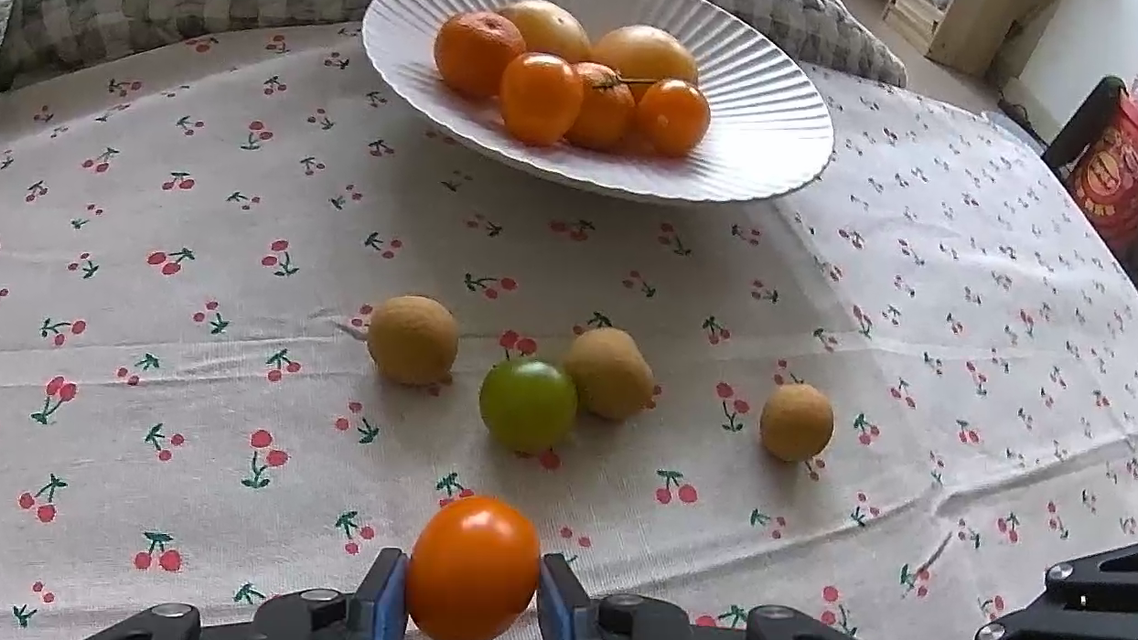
<question>Can you confirm whether the green tomato near (529, 398) is wider than 13 mm? Yes or no?</question>
<answer>Yes</answer>
<question>Destination is the orange cherry tomato near (473, 562). Moving the small orange tomato near (539, 88) there: closer to the camera or farther from the camera?</question>
<answer>closer</answer>
<question>The orange cherry tomato near (473, 562) stays put; to reach it, must the white ribbed plate near (767, 142) move farther from the camera or closer to it?</question>
<answer>closer</answer>
